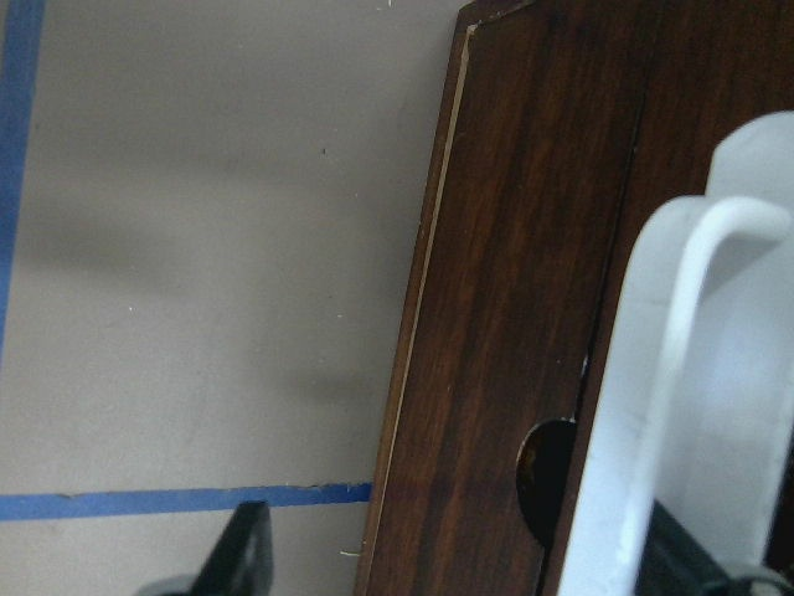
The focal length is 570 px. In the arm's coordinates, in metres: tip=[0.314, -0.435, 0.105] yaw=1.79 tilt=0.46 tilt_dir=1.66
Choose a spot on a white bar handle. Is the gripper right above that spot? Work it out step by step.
White bar handle: pixel (695, 373)
Going straight down, the gripper lands at: (318, 396)
Gap right in the image: about 0.038 m
Gap up in the image: about 0.046 m
Image right, in the arm's axes = (cos(yaw), sin(yaw)) = (cos(1.79), sin(1.79)) = (-0.217, 0.976)
Image up, in the arm's axes = (-sin(yaw), cos(yaw)) = (-0.976, -0.217)
Move = gap right * image right + gap up * image up = 0.038 * (-0.217, 0.976) + 0.046 * (-0.976, -0.217) = (-0.053, 0.027) m
New position = tip + move = (0.314, -0.435) + (-0.053, 0.027) = (0.261, -0.408) m
Length of the move = sqrt((-0.053)^2 + 0.027^2) = 0.059 m
Lined up (within 0.02 m)? 0.059 >= 0.02, so no
